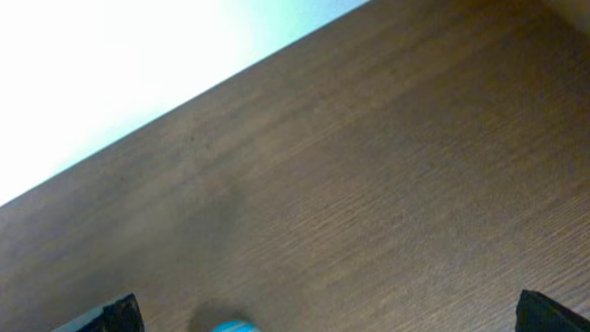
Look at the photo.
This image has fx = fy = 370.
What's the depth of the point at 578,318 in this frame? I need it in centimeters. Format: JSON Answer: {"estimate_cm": 7.1}
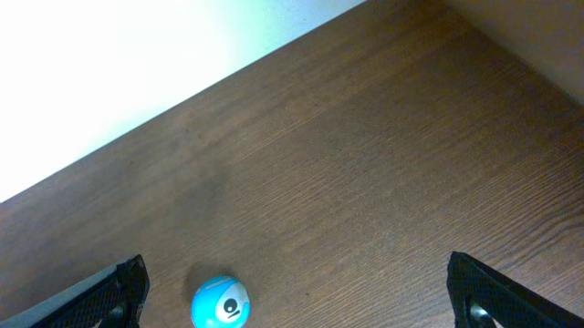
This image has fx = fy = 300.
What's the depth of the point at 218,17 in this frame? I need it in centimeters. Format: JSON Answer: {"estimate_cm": 39.0}
